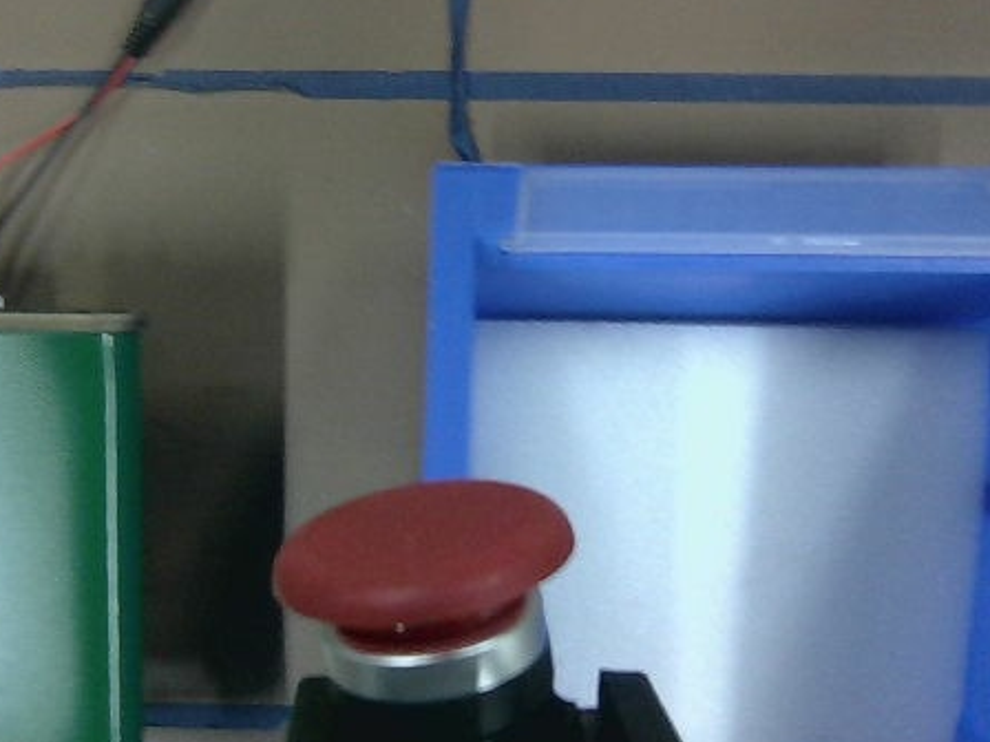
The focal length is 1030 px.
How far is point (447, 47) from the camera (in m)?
0.361
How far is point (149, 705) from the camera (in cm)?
39.8
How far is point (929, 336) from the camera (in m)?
0.337
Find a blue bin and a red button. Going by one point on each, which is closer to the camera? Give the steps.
Blue bin: pixel (988, 252), depth ~ 29.8 cm
Red button: pixel (427, 562), depth ~ 13.9 cm
Comparison: 13.9 < 29.8
Answer: red button
